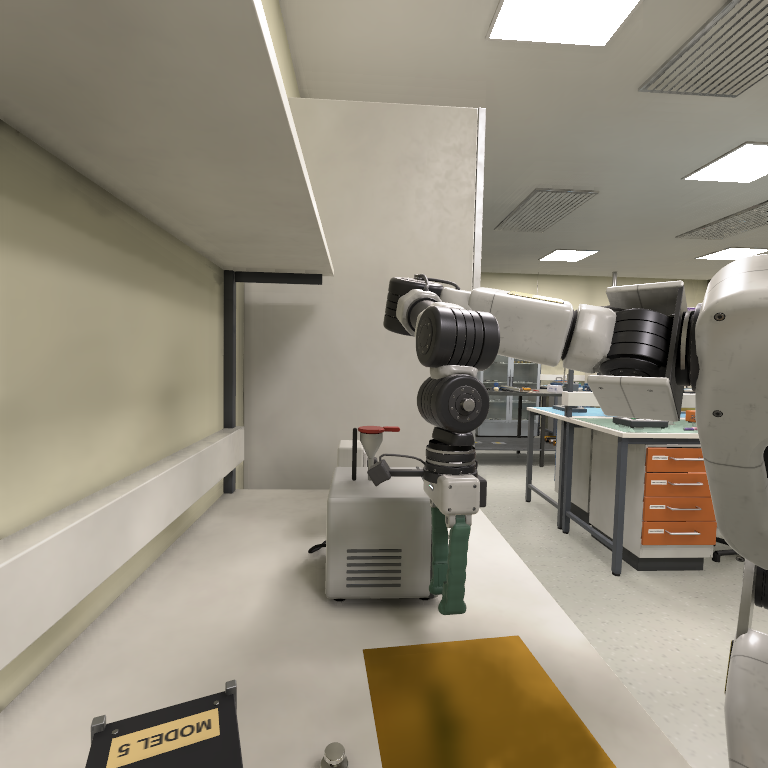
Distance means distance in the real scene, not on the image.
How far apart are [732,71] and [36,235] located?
314.3cm

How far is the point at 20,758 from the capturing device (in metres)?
0.399

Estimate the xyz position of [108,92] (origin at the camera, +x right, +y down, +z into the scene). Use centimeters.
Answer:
(-25.2, -26.7, 38.9)

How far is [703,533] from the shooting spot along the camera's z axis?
2.533 meters

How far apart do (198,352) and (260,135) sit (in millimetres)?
648

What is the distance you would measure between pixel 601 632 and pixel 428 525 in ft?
6.158

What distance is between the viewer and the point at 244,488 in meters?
1.367

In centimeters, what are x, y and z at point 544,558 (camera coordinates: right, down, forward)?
(103.0, 111.9, 272.7)

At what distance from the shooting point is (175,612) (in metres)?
0.633

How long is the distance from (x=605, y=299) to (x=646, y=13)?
6.165 meters

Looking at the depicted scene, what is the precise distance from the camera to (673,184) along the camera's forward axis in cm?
362.7

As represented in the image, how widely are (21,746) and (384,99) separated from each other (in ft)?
9.748

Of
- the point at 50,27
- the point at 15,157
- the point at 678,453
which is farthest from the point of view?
the point at 678,453

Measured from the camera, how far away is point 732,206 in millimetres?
4090

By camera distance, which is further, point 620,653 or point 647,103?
point 647,103

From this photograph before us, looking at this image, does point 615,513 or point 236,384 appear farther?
point 615,513

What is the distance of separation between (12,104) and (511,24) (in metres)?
2.255

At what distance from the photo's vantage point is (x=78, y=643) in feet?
1.838

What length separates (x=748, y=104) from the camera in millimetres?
2509

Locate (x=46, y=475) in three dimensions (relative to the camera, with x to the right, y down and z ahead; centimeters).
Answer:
(-40.9, 11.1, 51.5)

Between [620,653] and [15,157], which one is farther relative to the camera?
[620,653]

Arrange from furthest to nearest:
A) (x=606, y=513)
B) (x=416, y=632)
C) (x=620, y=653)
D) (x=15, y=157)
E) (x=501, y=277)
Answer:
(x=501, y=277)
(x=606, y=513)
(x=620, y=653)
(x=416, y=632)
(x=15, y=157)

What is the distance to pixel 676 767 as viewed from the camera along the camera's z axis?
404 millimetres
